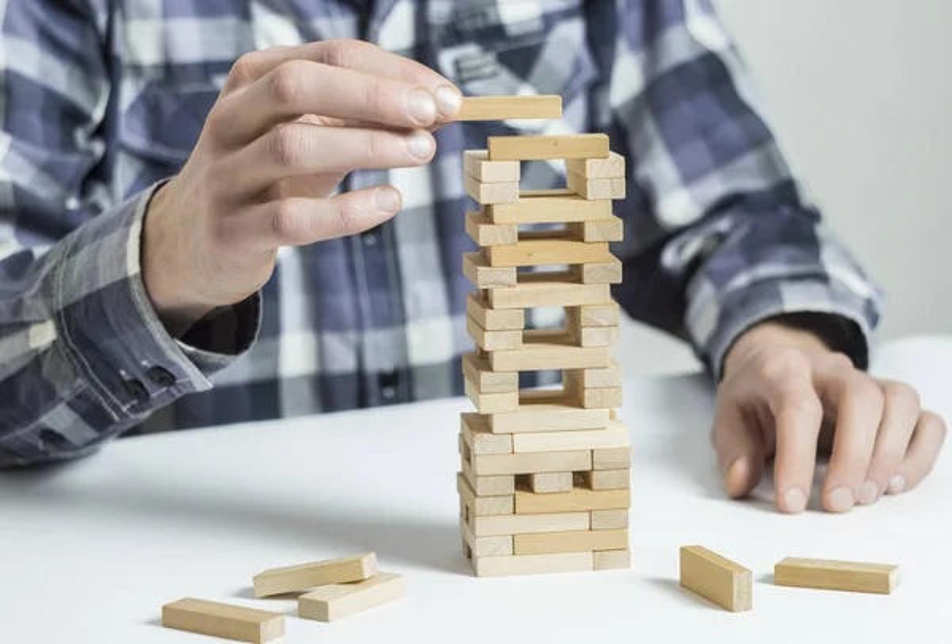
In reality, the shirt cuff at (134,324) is ten centimetres wide.
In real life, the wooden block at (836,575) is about five centimetres long.
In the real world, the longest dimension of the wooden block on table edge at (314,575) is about five centimetres.
